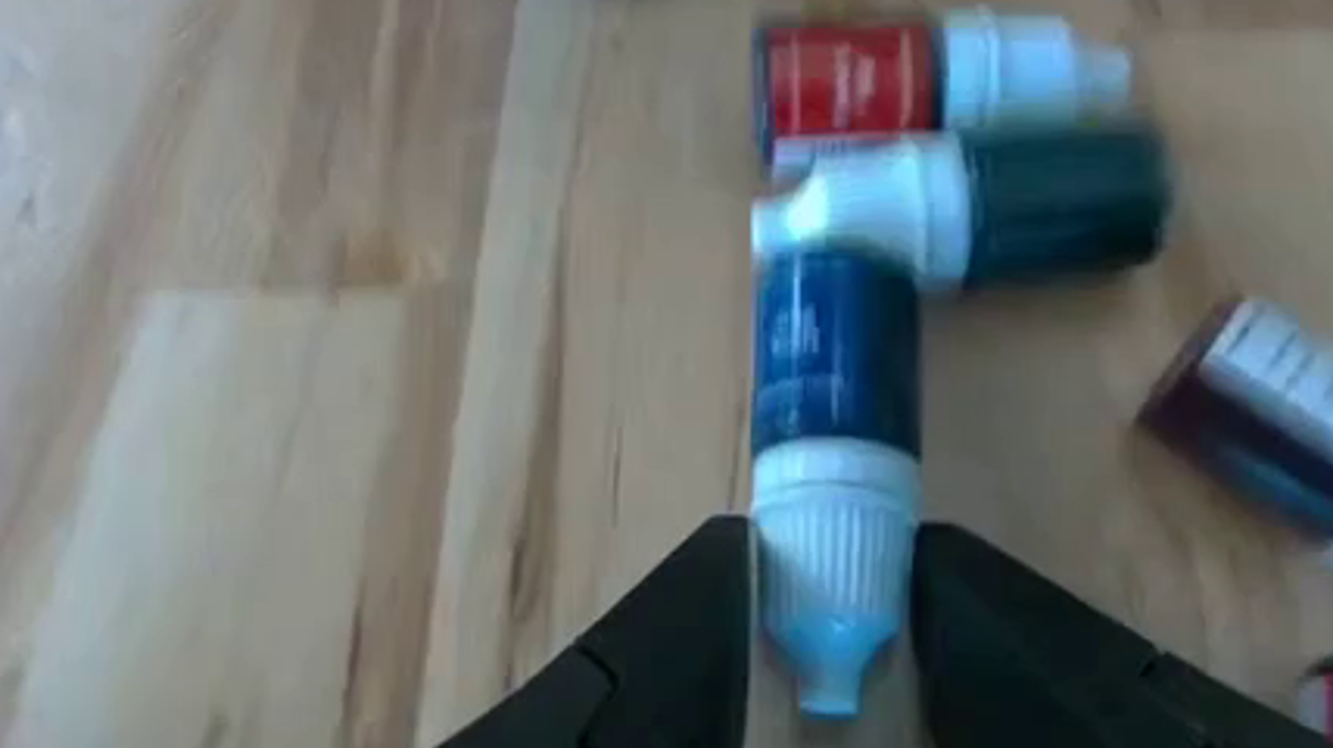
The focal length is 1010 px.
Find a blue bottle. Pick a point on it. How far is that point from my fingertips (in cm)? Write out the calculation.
Where the fingertips would meet: pixel (851, 574), depth ≈ 11.0 cm
Blue bottle: pixel (833, 363), depth ≈ 10.9 cm
Ahead = object depth − fingertip depth = 10.9 − 11.0 = -0.1 cm
Right of the fingertips ≈ -0.2 cm
Down from the fingertips ≈ -2.3 cm
Total distance = √(ahead² + right² + down²) = √((-0.1)² + (-0.2)² + (-2.3)²) = 2.3 cm
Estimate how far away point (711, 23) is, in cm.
16.1
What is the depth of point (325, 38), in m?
0.160
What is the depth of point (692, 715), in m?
0.065
